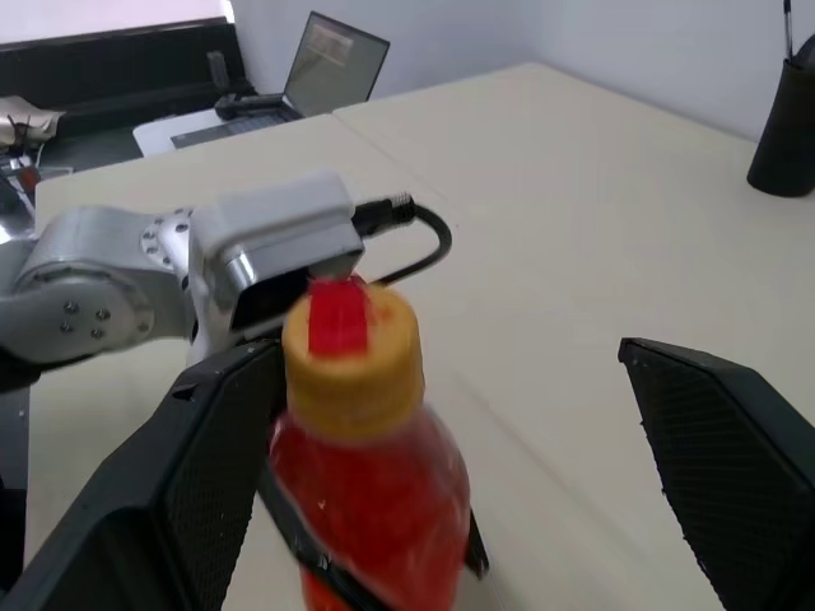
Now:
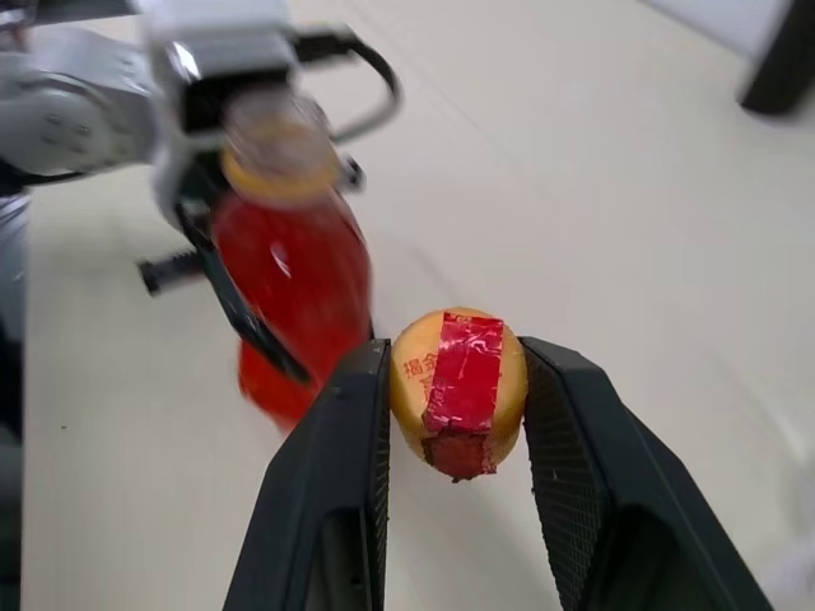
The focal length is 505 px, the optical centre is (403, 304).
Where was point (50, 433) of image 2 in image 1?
out of view
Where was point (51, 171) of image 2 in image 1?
[61, 357]
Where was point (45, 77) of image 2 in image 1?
[64, 266]
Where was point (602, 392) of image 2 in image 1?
on the gripper
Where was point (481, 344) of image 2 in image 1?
moved
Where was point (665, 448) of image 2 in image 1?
on the gripper
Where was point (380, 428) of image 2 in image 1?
on the gripper
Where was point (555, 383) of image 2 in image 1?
on the gripper
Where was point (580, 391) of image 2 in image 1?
on the gripper
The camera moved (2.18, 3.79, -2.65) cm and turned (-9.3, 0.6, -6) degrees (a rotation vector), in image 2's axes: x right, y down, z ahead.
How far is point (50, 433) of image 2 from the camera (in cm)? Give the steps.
Same point in image 1: out of view, so can't triangulate
Depth by eye ≈ 29.0 cm
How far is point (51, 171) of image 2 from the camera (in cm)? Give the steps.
Same point in image 1: (61, 357)
Lens distortion: small
With the camera's turn undone = (61, 357) rotated by (9.3, -0.6, 6) degrees = (53, 238)
Disparity in y = 238 − 171 = 67 px
Pixels from centre = 238 − 304 = -66 px
Depth = (focal length × move down − pixels from centre × move ahead) / disparity = (505 × 3.79 − (-66) × (-2.65)) / 67 = (1913.95 − 174.9) / 67 = 1739.05 / 67 = 26.0 cm
